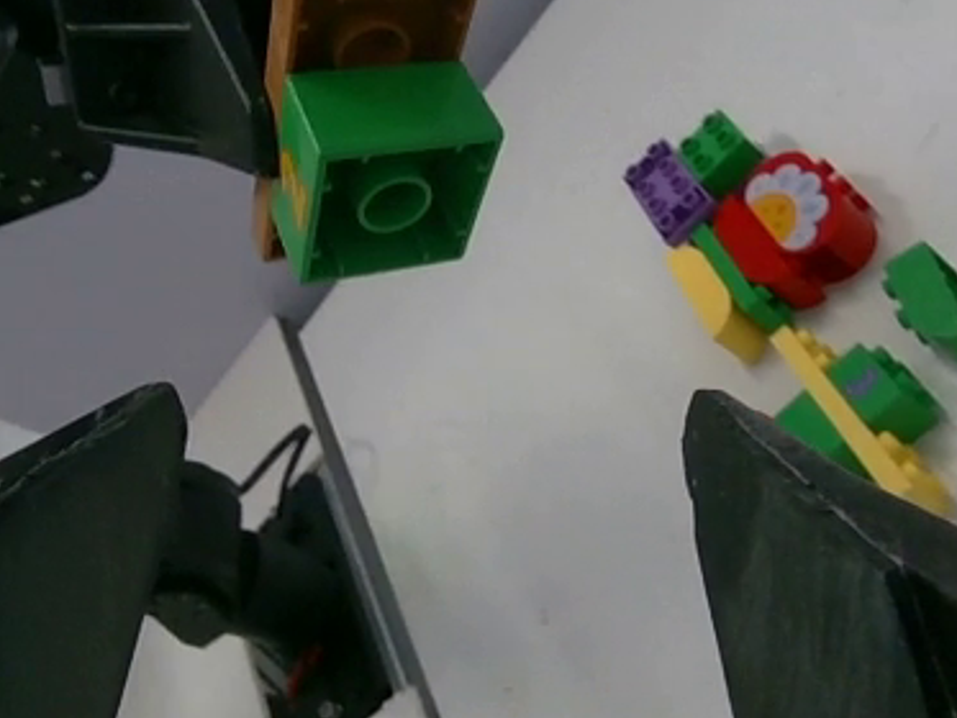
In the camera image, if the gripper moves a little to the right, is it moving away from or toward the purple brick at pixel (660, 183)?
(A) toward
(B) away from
(A) toward

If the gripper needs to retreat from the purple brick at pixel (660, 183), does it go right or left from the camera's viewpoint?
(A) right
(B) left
(B) left

